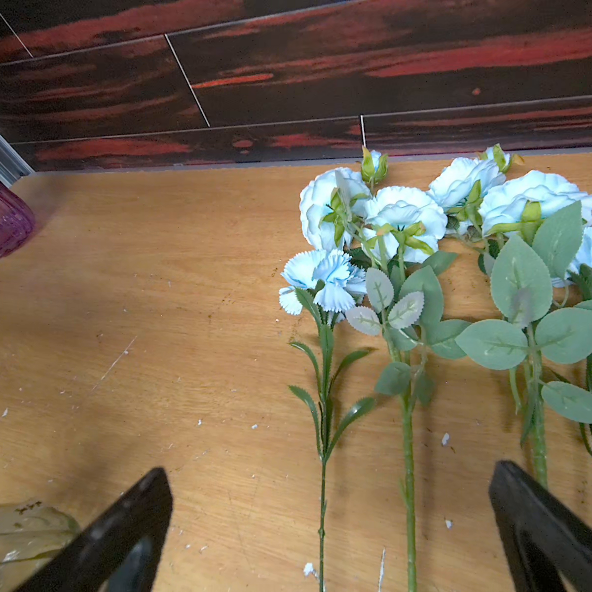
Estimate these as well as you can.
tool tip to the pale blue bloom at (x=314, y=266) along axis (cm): 18.0
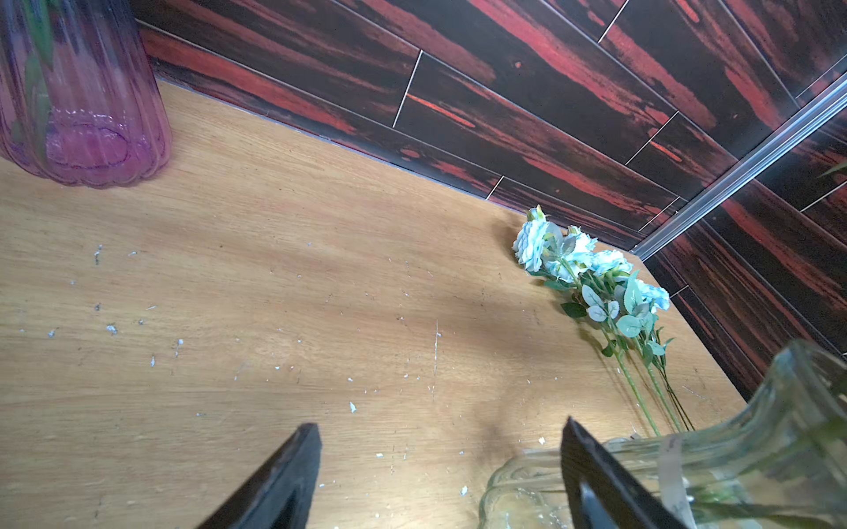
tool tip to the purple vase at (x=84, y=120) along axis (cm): 17.3
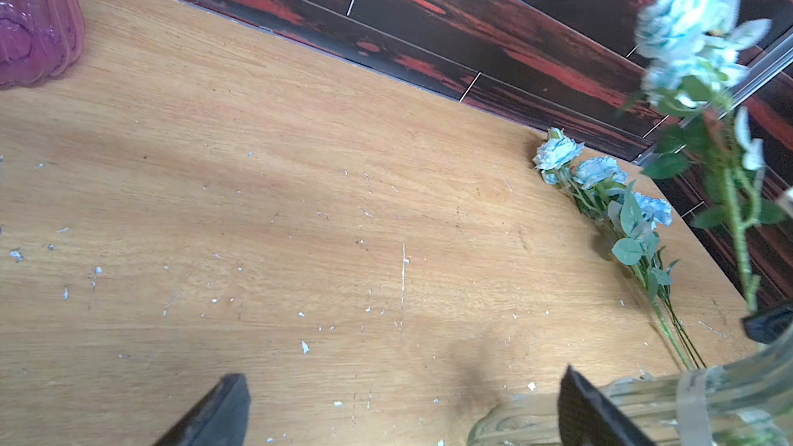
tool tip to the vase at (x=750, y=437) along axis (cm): 0.9
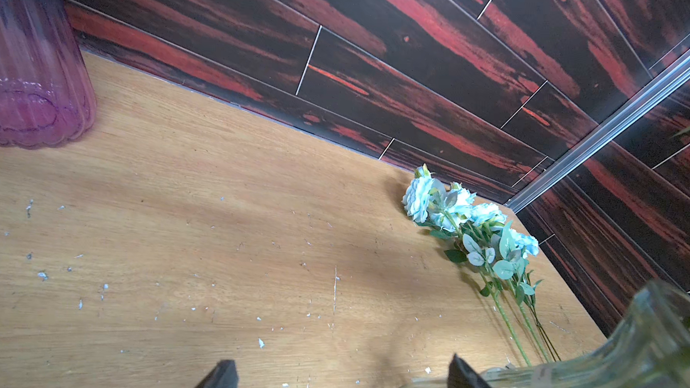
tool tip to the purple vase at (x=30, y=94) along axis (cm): 17.4
